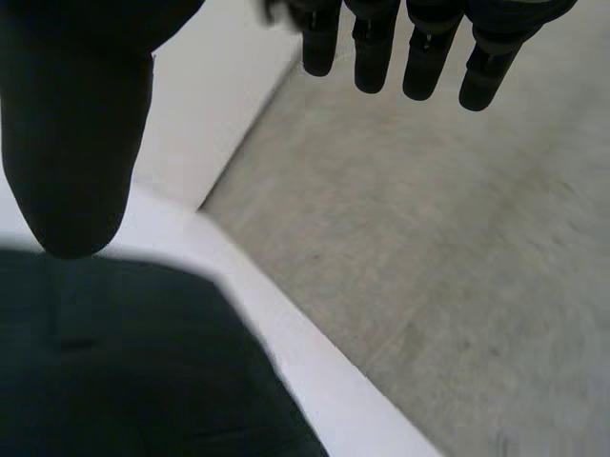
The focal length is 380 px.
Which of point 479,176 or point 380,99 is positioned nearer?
point 479,176

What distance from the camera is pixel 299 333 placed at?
24.92 inches

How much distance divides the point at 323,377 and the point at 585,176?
0.48 m

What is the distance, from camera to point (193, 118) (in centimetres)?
84.2

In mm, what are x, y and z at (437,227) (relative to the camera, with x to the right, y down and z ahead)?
(230, 3, 637)

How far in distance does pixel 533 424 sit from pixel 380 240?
0.35 metres

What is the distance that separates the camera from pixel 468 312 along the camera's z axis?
22.81 inches

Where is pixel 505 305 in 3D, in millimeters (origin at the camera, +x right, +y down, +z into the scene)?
(303, 119, 554)

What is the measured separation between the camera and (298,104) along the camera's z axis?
877 millimetres

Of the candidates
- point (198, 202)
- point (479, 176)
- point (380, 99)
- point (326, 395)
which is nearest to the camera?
point (326, 395)

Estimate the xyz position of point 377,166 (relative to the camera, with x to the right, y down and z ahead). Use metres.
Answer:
(0.147, -0.114, 0.726)

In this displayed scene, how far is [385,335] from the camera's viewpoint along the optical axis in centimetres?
64.1

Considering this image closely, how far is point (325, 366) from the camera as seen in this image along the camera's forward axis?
1.890ft

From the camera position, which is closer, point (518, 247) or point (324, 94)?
point (518, 247)

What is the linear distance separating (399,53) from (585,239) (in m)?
0.48

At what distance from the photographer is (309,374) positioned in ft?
1.70

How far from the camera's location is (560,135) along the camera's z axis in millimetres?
566

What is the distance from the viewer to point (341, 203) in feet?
2.46

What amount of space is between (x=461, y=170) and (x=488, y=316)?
24.2cm

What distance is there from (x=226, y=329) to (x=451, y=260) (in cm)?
37.9

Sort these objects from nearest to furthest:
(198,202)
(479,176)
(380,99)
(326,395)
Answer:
(326,395), (479,176), (380,99), (198,202)

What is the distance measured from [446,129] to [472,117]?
0.150 ft
